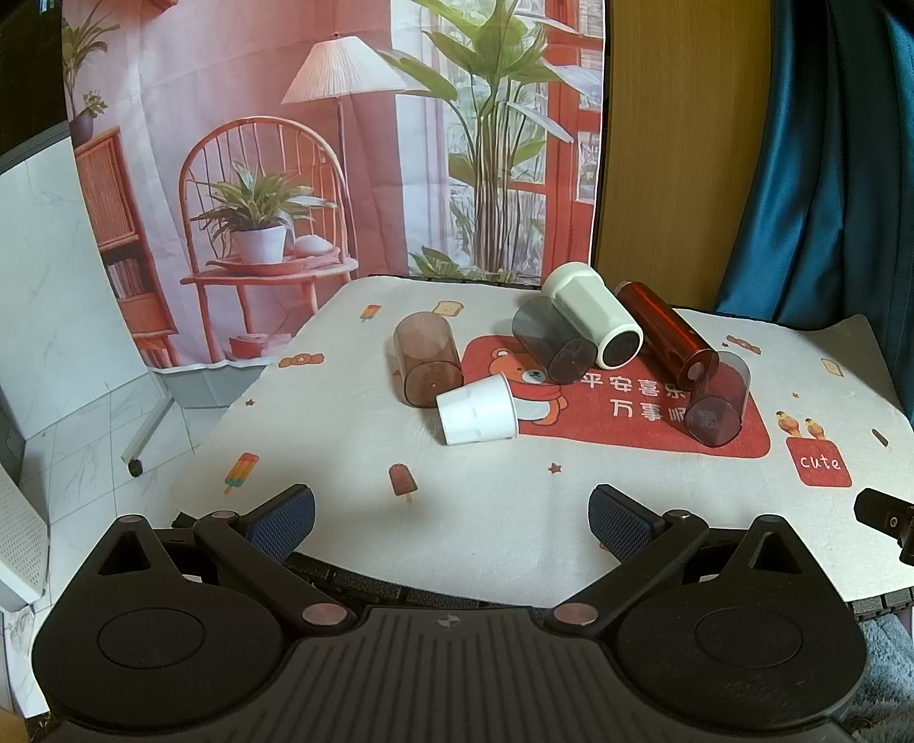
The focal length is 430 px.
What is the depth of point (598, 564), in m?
0.30
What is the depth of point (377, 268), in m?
0.87
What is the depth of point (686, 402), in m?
0.44
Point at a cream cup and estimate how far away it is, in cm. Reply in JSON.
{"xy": [594, 322], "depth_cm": 46.6}
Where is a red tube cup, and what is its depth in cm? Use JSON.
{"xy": [666, 330], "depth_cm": 47.8}
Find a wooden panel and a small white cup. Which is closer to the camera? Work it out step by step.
Wooden panel: at (680, 143), depth ≈ 55.0 cm
Small white cup: at (478, 410), depth ≈ 37.5 cm
Compare the depths: 37.5 < 55.0
Answer: small white cup
